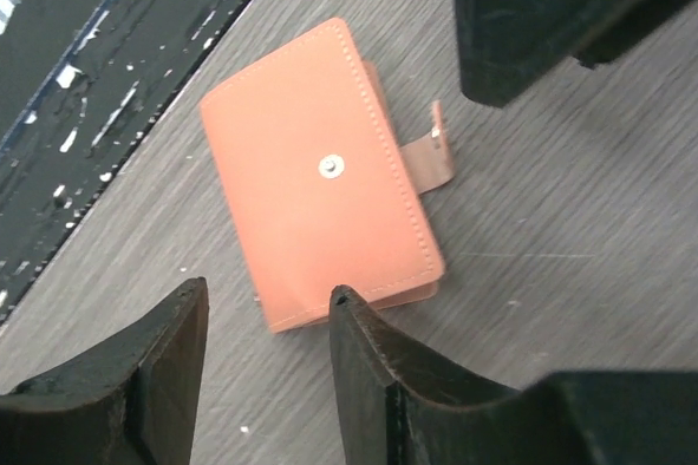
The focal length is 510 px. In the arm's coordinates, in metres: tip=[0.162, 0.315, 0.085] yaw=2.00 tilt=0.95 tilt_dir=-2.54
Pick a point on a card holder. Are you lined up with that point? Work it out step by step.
Card holder: at (321, 181)
Going straight down, the gripper lands at: (296, 288)
Error right in the image ≈ 0.011 m
Error up in the image ≈ 0.041 m
Image right, in the arm's axes = (cos(yaw), sin(yaw)) = (cos(2.00), sin(2.00)) = (-0.416, 0.909)
Image up, in the arm's axes = (-sin(yaw), cos(yaw)) = (-0.909, -0.416)
Move = error right × image right + error up × image up = 0.011 × (-0.416, 0.909) + 0.041 × (-0.909, -0.416) = (-0.042, -0.007) m
Target = tip + move = (0.162, 0.315) + (-0.042, -0.007) = (0.120, 0.308) m
Length of the move = √((-0.042)² + (-0.007)²) = 0.043 m
Lined up (within 0.02 m)? 0.043 ≥ 0.02, so no
